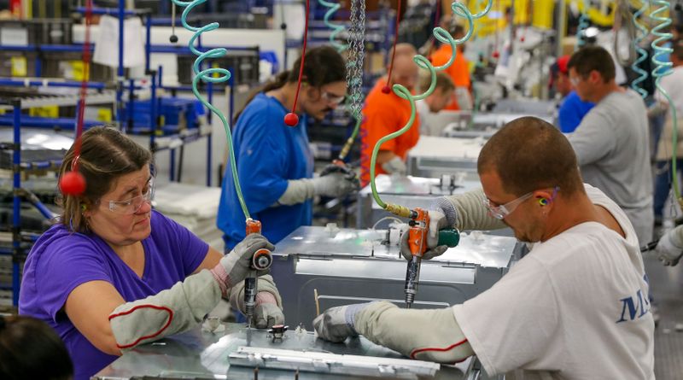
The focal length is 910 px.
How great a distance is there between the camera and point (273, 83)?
3844 millimetres

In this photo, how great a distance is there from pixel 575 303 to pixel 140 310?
966 mm

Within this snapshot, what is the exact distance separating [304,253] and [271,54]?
5.36 m

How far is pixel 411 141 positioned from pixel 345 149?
188cm

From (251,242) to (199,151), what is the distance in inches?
223

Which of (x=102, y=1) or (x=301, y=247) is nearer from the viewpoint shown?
(x=301, y=247)

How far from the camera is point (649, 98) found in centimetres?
945

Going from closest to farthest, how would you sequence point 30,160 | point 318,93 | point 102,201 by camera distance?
point 102,201
point 318,93
point 30,160

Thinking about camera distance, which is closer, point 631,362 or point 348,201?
point 631,362

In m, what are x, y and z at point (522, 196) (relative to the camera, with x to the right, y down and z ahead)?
(0.40, 0.02, 2.00)

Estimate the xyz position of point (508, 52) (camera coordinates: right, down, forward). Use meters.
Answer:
(1.52, -1.25, 8.24)

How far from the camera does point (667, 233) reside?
3.58 metres

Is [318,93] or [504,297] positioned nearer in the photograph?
[504,297]

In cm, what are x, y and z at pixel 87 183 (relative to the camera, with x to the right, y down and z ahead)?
(-65, -2, 230)

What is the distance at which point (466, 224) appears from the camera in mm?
2795

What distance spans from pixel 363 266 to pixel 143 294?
2.41 feet

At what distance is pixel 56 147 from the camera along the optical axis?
4.89 meters

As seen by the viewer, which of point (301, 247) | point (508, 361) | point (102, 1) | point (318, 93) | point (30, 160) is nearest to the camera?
point (508, 361)

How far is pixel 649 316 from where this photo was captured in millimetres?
2090

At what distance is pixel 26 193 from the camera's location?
15.3 ft

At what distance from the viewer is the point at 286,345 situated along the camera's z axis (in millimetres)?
2129

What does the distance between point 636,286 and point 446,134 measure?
4191mm

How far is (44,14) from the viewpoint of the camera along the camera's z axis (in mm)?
8469
